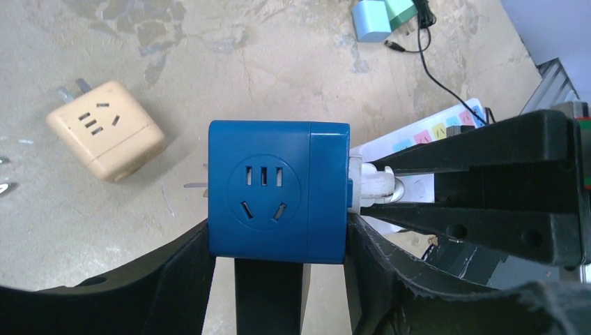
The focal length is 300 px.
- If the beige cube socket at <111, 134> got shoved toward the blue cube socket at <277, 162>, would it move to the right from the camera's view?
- Yes.
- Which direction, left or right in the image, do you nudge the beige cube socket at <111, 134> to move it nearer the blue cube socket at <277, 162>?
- Right.
